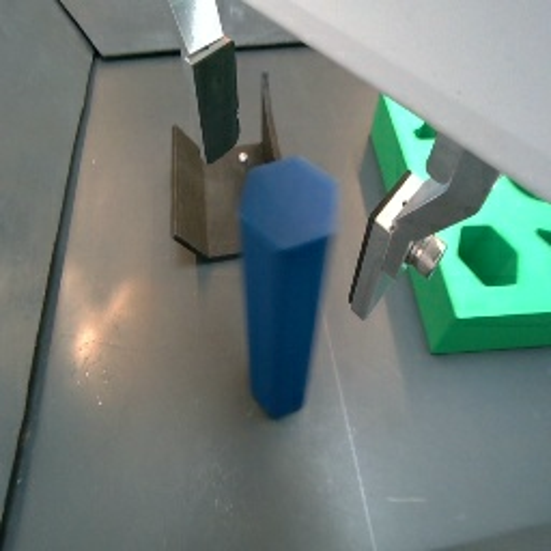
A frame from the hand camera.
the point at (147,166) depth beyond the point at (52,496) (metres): 0.148
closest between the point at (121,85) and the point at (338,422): point at (338,422)
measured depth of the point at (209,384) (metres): 0.277
